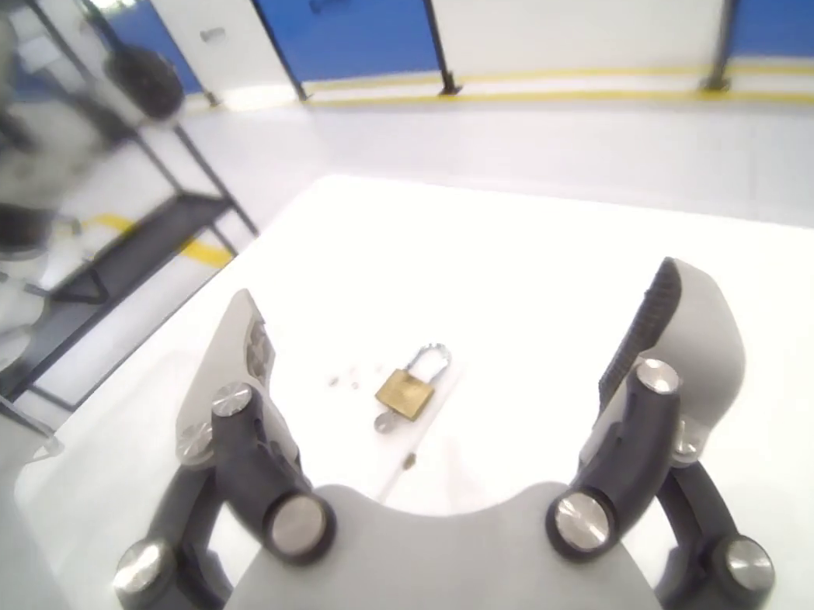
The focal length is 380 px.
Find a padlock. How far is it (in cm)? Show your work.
Position in the image: (403, 393)
Endpoints: (391, 412), (444, 345)
Span in the image = sqrt((444 - 391)**2 + (412 - 345)**2) = 85 px
Actual span ~ 7.8 cm
Depth = focal length * actual span / span in the image = 380 * 7.8 / 85 = 34.9 cm
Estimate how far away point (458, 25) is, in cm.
214.2
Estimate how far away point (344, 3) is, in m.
2.400
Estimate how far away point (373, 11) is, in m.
2.340
